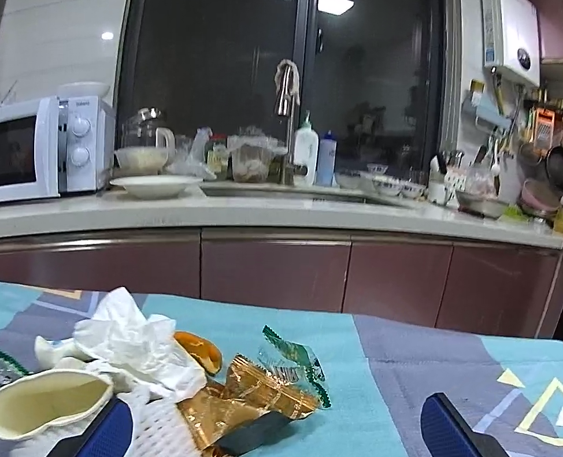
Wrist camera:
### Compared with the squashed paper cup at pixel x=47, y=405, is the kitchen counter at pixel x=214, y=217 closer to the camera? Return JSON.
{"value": false}

